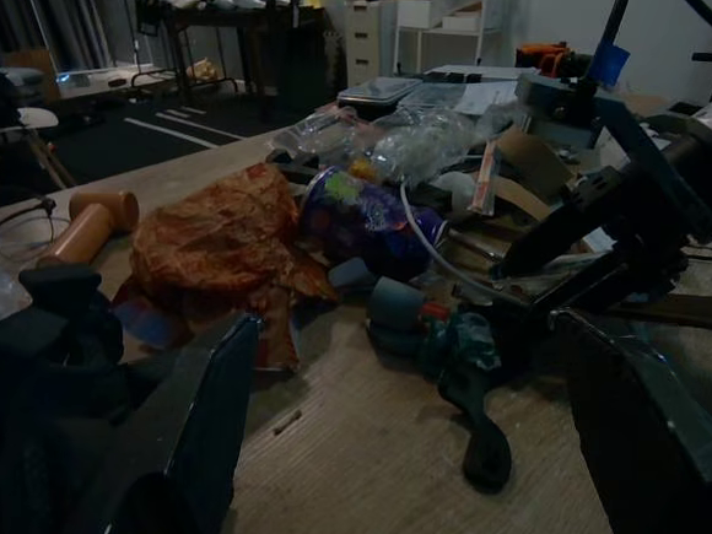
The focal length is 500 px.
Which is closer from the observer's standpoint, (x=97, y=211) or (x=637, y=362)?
(x=637, y=362)

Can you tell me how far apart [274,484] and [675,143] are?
26.6 centimetres

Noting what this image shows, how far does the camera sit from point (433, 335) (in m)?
0.287

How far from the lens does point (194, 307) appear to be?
0.281 metres

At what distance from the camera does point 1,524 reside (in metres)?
0.165

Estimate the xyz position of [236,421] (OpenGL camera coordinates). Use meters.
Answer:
(-0.022, -0.028, -0.093)

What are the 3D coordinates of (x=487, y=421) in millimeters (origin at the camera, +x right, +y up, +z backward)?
(66, -77, -248)

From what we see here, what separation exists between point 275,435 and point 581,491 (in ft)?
0.481

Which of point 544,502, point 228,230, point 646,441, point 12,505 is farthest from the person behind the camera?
point 228,230

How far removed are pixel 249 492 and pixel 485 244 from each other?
0.854 feet

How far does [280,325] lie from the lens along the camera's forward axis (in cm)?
29.0

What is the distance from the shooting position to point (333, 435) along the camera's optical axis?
0.256 m

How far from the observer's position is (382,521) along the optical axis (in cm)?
21.4

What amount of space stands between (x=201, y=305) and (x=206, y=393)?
0.213 m

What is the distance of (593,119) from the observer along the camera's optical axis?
0.803 ft

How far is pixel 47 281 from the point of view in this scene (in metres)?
0.250

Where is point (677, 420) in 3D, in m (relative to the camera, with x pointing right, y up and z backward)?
(0.045, -0.022, -0.069)

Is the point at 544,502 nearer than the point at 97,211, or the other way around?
the point at 544,502

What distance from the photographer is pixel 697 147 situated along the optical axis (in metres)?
0.247

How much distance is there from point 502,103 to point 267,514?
50.5 cm

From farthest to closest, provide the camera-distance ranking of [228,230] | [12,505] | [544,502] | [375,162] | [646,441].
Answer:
[375,162] → [228,230] → [544,502] → [12,505] → [646,441]

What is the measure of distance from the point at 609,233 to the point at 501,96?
1.422ft
